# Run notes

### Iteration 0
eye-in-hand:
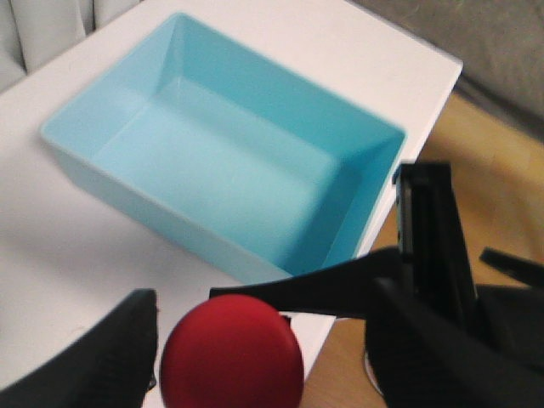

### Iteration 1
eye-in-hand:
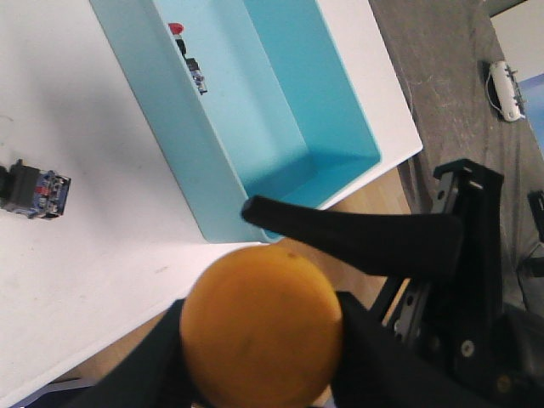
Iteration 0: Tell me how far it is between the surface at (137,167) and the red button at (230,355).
roughly 40.9 centimeters

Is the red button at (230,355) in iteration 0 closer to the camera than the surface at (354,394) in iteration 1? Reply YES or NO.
NO

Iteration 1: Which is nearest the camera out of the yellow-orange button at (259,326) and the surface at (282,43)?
the yellow-orange button at (259,326)

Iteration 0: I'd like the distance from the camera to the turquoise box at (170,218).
roughly 40.3 centimeters

